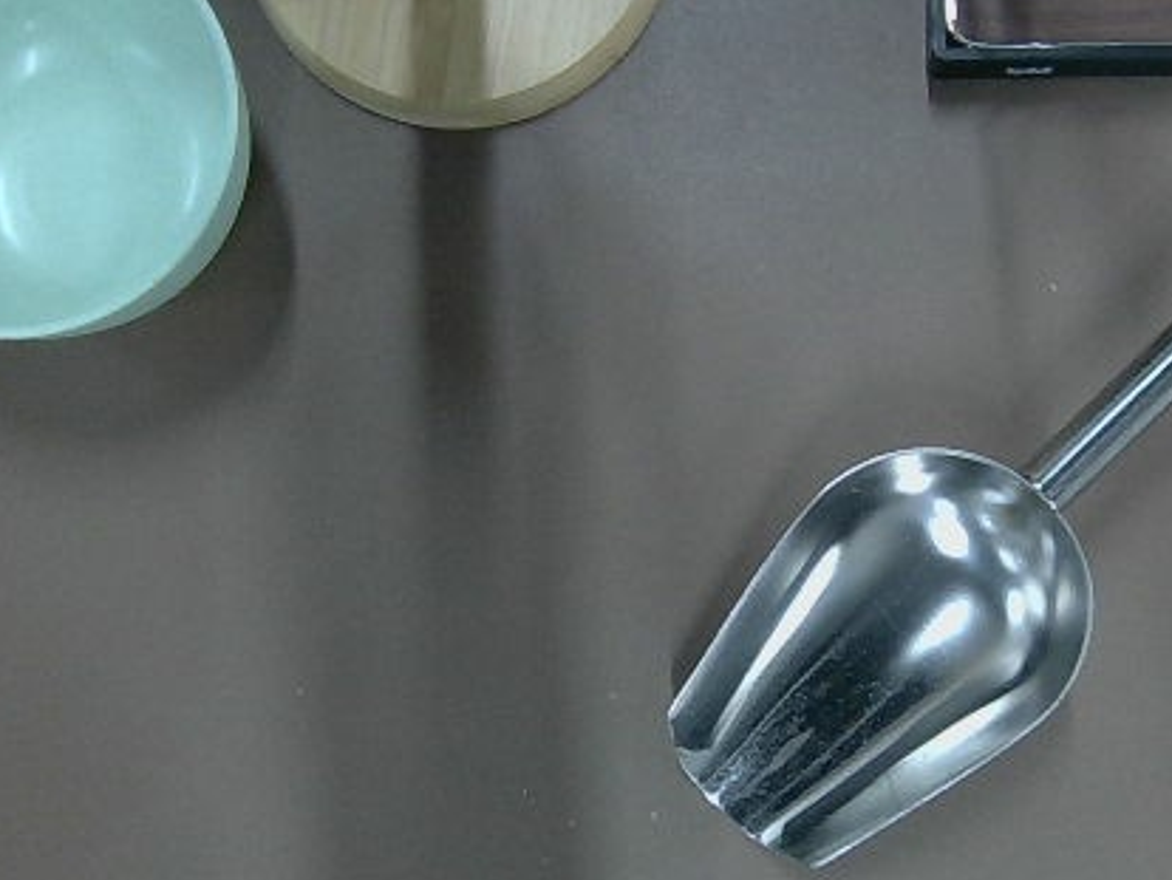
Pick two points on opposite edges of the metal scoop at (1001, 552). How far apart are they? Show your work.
True span ≈ 8.1 cm
Edge pixels: (926, 448), (1082, 663)
Span in pixels = √((1082 - 926)² + (663 - 448)²) = 266 px
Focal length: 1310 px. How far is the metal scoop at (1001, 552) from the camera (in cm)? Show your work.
Distance from the camera = focal length · true span / span in pixels = 1310 · 8.1 / 266 = 39.9 cm
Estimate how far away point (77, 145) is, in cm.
43.9
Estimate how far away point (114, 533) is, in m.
0.44
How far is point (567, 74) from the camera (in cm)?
44.3
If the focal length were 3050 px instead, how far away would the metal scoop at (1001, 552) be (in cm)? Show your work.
Distance from the camera = focal length · true span / span in pixels = 3050 · 8.1 / 266 = 92.9 cm
